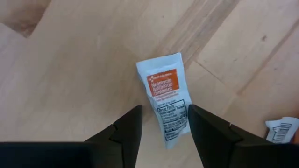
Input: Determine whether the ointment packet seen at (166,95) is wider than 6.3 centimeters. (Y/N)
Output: N
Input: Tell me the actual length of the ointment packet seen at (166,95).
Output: 6.5 centimeters
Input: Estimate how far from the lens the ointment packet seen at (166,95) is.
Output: 10.8 centimeters
